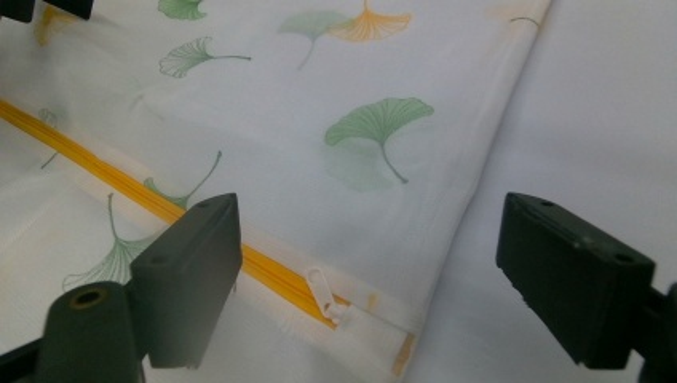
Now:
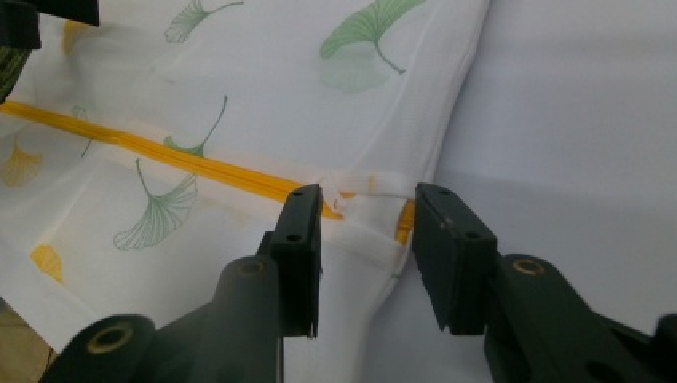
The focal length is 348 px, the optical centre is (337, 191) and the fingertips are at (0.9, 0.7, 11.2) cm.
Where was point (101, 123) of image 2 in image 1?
[73, 139]
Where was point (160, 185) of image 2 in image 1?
[131, 230]
